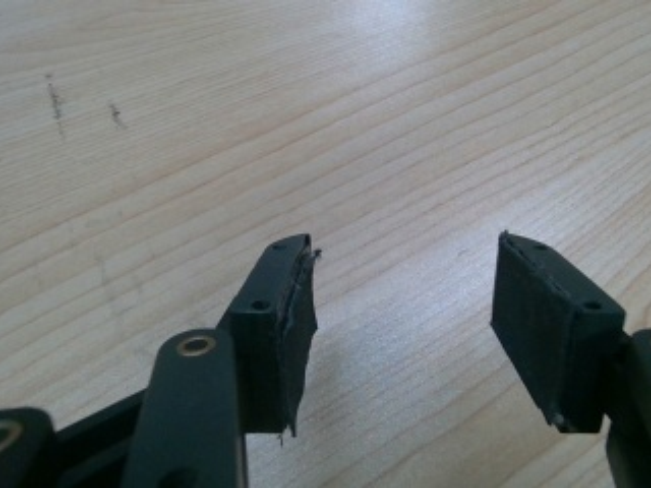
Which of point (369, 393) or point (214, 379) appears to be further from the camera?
point (369, 393)

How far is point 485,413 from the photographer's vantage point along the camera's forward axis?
118 mm

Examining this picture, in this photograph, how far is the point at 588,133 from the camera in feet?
0.535

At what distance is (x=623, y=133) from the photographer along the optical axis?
16.2 centimetres

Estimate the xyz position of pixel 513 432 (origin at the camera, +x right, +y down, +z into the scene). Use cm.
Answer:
(5.1, 5.1, 11.5)

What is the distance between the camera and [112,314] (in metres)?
0.141

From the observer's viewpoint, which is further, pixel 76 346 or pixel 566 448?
pixel 76 346

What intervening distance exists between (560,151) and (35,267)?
0.617 feet

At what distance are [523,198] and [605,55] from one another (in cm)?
9.0

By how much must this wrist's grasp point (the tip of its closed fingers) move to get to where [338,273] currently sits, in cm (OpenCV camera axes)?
(-1.4, 0.2, 3.0)

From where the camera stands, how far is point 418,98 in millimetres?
177

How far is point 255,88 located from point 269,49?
0.025 meters

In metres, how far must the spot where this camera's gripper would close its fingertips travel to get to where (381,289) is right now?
0.027

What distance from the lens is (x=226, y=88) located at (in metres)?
0.187

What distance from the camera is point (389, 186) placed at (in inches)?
6.19

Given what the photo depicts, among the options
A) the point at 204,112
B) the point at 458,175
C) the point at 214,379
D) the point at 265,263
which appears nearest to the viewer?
the point at 214,379

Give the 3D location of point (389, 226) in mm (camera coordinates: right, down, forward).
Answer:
(22, -6, 149)

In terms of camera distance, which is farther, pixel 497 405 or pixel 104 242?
pixel 104 242

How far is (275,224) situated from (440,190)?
5.9 cm

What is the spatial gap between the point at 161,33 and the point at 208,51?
0.089 feet

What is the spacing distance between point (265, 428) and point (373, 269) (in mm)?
74

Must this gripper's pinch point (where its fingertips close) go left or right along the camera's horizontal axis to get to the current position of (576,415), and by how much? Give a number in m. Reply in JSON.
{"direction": "right", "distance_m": 0.025}

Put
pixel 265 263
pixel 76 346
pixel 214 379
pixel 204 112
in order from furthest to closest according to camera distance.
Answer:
pixel 204 112 → pixel 76 346 → pixel 265 263 → pixel 214 379

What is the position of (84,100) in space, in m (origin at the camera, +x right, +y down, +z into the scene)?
(-0.099, -0.059, 0.188)

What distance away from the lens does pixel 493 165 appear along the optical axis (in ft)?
0.519

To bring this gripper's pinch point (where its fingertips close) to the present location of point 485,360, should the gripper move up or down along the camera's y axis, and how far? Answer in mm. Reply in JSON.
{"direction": "down", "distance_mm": 26}

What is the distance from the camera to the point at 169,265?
148mm
